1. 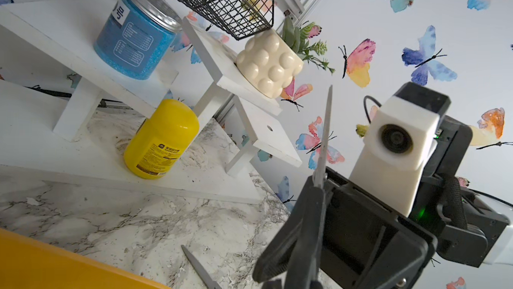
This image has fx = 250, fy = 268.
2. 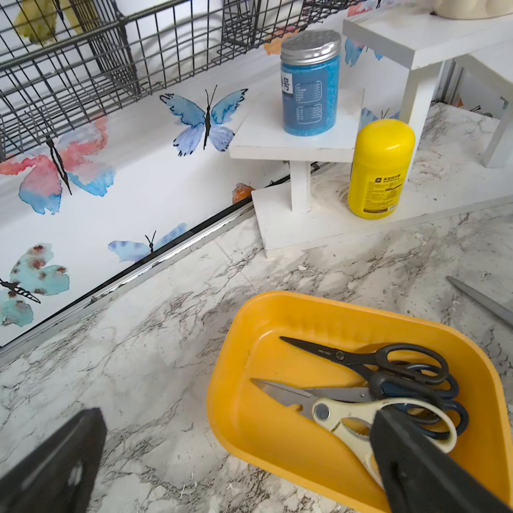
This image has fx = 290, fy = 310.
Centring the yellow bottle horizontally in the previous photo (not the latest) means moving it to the right.
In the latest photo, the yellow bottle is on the right.
